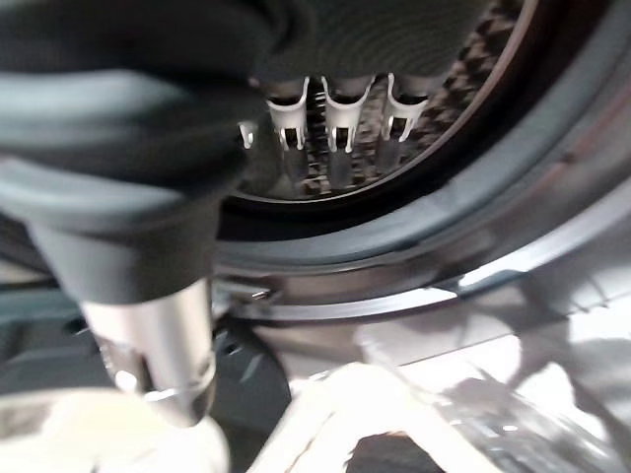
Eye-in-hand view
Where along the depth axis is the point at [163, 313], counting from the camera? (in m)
0.081 metres.

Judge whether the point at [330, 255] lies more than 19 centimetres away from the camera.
Yes.

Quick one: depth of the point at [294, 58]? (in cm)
6.2 centimetres.

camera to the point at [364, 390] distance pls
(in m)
0.217 metres.

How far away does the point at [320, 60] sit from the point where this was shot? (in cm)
6.3 centimetres.

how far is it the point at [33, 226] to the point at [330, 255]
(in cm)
22.5 centimetres.

